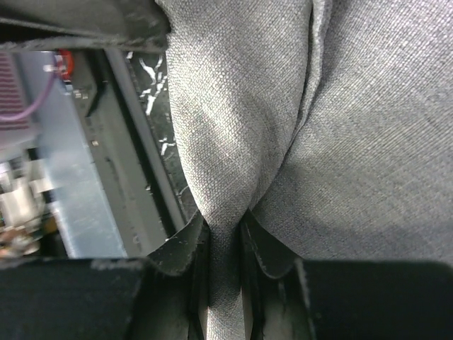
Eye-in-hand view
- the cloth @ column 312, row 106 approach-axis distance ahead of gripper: 1.2 centimetres
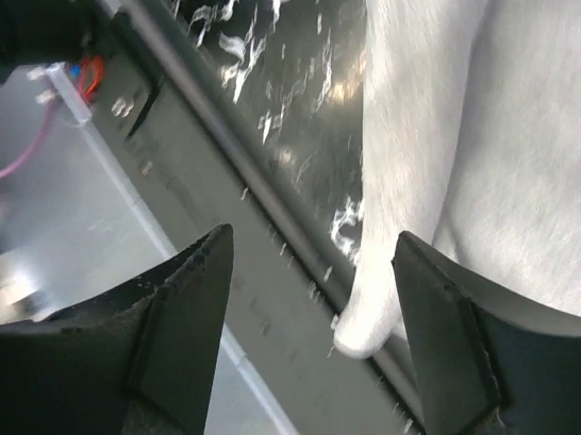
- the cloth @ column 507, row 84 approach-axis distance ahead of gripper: 7.5 centimetres
